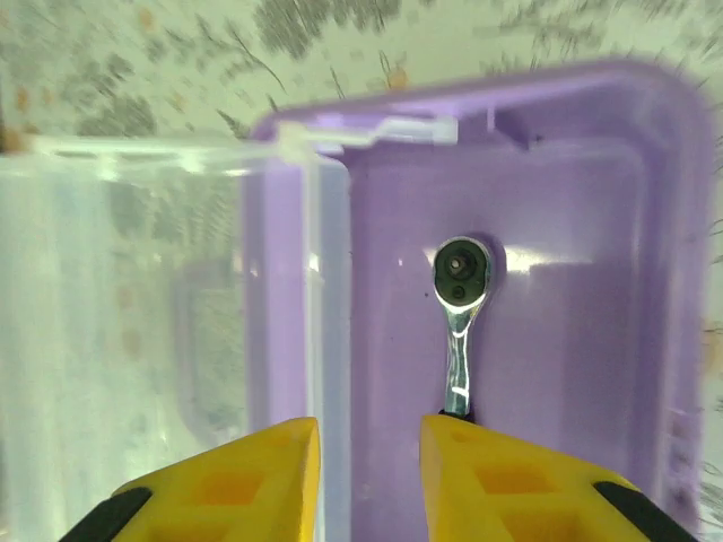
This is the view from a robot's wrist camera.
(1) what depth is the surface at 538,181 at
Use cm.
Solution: 18.7 cm.
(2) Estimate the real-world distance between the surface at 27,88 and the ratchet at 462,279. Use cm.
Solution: 43.6 cm.
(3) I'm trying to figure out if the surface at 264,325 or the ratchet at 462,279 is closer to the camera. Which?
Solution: The ratchet at 462,279.
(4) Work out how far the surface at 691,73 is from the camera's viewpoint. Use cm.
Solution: 15.8 cm.
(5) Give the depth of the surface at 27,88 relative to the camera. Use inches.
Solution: 15.5 in.
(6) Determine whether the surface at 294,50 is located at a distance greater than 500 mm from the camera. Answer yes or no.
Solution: No.
